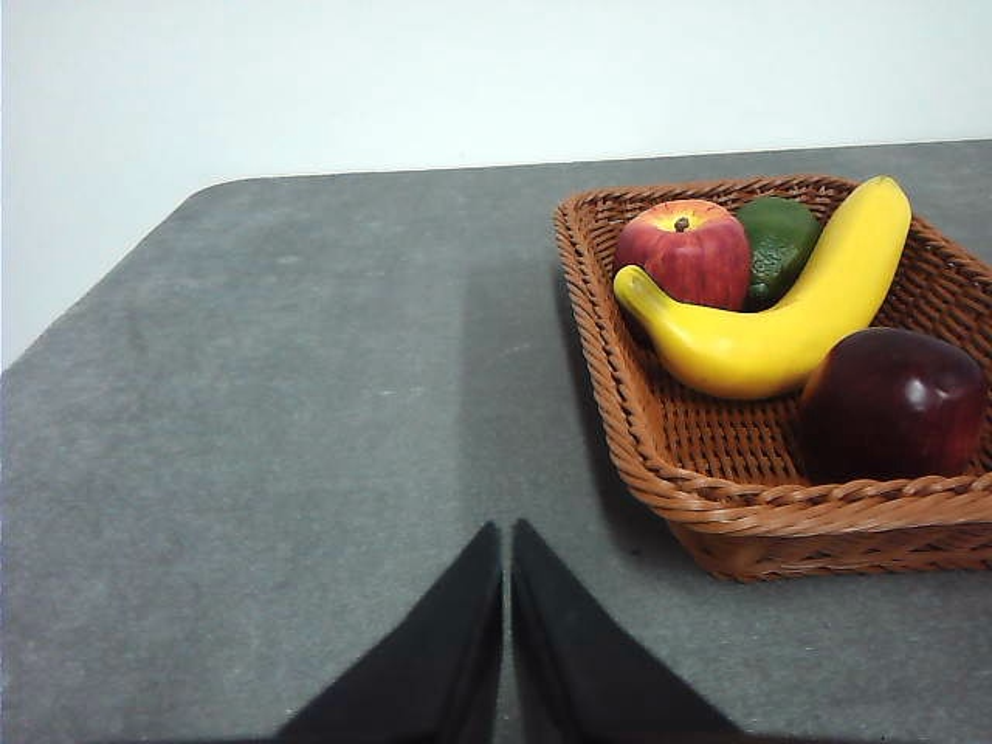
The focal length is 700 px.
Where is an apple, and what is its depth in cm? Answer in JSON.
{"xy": [690, 244], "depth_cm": 33.5}
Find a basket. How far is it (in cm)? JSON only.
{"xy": [676, 471], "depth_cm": 21.7}
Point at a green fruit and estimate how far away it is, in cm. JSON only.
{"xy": [780, 225], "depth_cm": 38.1}
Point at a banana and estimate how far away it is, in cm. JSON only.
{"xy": [729, 355], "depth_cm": 30.0}
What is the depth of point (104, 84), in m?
0.640
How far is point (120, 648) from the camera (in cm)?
24.2
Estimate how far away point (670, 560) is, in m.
0.266
